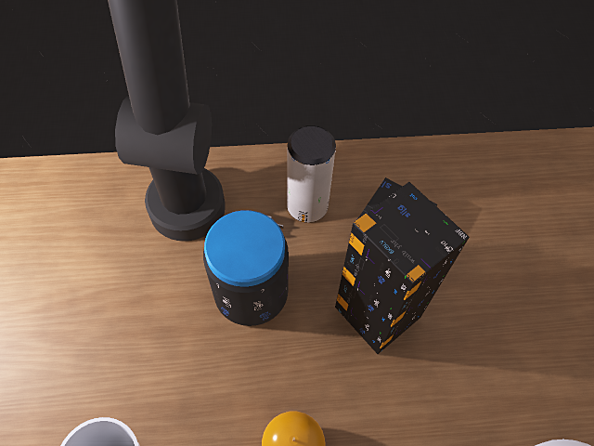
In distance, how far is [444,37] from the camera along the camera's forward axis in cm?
204.7

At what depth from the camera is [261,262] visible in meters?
0.550

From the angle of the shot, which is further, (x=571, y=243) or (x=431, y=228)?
(x=571, y=243)

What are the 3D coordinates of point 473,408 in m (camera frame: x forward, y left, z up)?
(0.608, -0.191, -0.200)

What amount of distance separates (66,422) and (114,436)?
3.15 inches

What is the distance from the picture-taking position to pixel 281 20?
2.074m

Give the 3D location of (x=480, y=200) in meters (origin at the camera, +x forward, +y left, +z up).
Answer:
(0.738, -0.240, 0.030)

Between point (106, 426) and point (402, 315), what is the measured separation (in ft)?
0.973

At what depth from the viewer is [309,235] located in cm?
70.8

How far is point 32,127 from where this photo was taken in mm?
1812

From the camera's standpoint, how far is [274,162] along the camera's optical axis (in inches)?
30.00

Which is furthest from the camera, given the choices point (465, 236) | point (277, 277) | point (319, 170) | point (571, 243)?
point (571, 243)

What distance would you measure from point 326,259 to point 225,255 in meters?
0.175

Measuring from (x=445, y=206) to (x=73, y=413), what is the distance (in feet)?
1.650

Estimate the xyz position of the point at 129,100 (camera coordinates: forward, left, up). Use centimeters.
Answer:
(56.5, 16.8, 12.2)

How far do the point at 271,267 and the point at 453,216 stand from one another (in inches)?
11.49

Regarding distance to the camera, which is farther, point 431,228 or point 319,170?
point 319,170

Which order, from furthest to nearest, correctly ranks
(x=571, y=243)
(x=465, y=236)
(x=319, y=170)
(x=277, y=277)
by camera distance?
(x=571, y=243) → (x=319, y=170) → (x=277, y=277) → (x=465, y=236)

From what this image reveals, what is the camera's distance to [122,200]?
0.728 m

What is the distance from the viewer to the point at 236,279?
542 mm

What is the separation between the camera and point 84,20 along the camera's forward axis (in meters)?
2.056

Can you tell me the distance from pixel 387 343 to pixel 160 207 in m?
0.312
